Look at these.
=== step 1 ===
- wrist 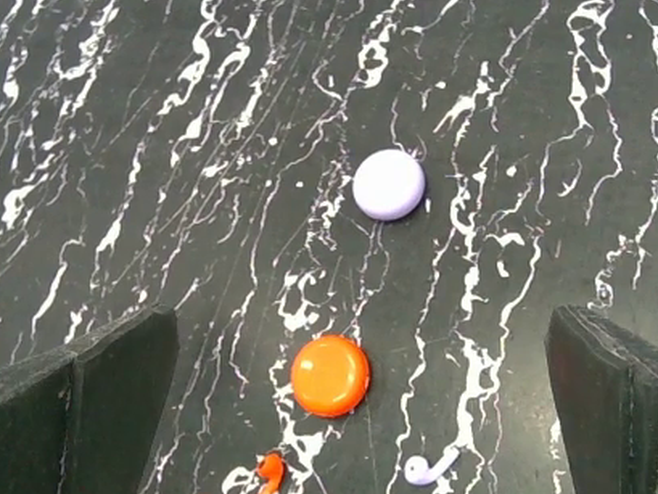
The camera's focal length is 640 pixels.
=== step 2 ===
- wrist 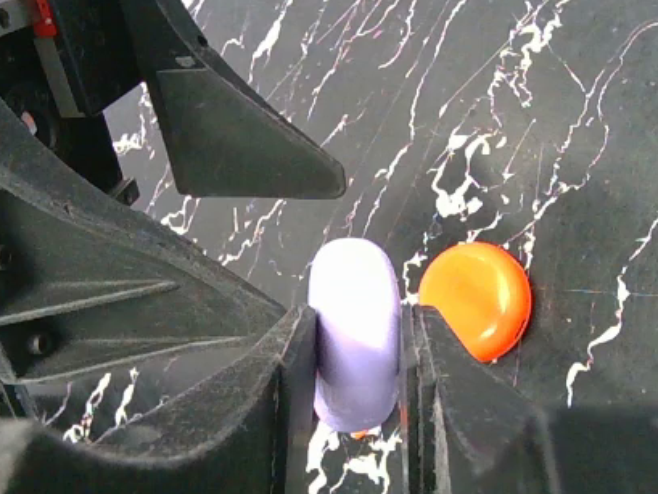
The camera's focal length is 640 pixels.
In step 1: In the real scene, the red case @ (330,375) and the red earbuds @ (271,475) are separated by 7.2 cm, point to point.
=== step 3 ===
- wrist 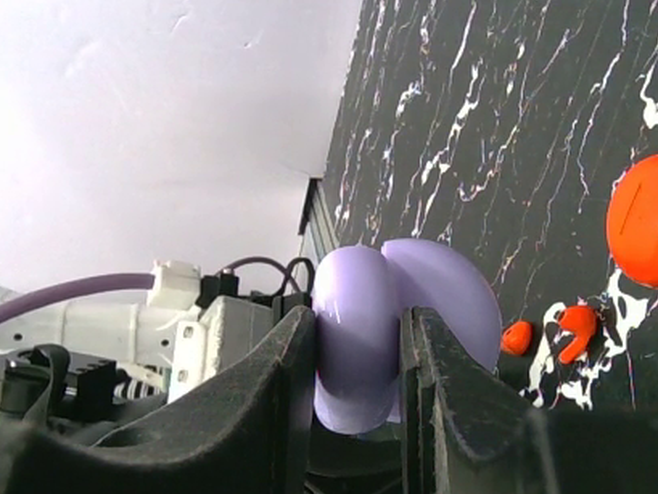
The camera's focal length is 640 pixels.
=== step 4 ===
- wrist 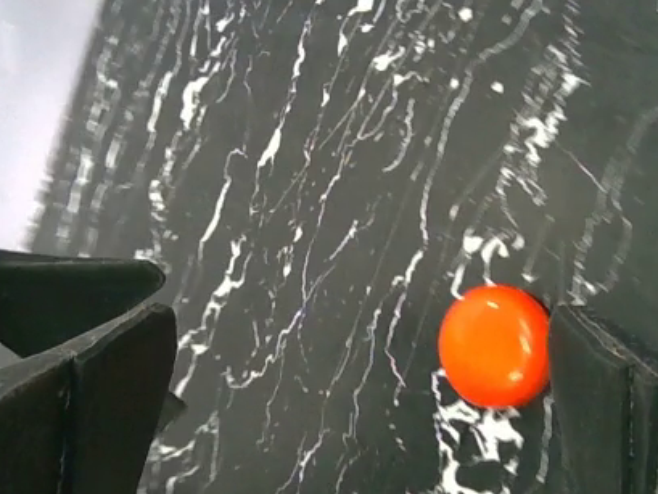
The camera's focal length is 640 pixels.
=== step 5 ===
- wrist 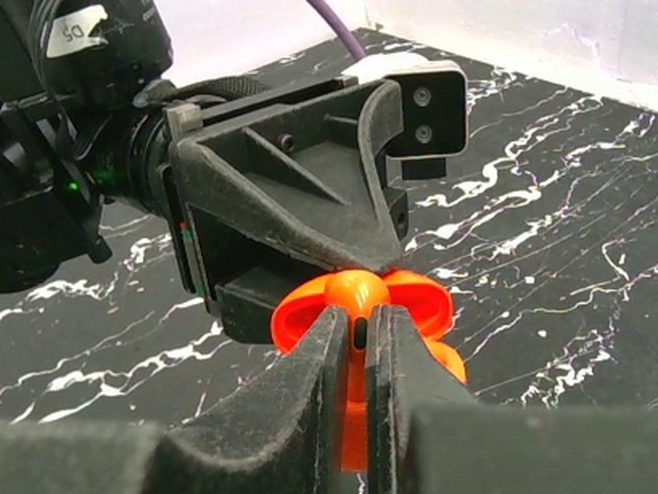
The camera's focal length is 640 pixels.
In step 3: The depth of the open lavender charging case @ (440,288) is 15.6 cm.
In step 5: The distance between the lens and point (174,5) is 73.6 cm.
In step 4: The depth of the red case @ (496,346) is 24.0 cm.
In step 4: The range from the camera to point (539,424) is 24.4 cm.
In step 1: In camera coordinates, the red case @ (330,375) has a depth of 38.3 cm.
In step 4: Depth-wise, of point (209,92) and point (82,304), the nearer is point (82,304).
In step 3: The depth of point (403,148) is 55.3 cm.
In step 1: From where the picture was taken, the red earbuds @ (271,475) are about 39.2 cm away.
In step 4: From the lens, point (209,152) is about 46.7 cm away.
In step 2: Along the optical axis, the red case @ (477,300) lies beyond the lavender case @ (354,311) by 10.2 cm.
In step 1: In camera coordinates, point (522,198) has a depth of 39.6 cm.
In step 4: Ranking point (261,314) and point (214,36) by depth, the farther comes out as point (214,36).
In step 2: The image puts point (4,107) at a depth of 16.5 cm.
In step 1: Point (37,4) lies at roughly 69.9 cm from the camera.
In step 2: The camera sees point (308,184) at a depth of 26.8 cm.
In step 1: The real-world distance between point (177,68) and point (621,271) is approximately 41.1 cm.
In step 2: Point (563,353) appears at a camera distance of 23.8 cm.
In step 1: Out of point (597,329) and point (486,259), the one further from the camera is point (486,259).
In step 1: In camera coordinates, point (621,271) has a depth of 35.4 cm.
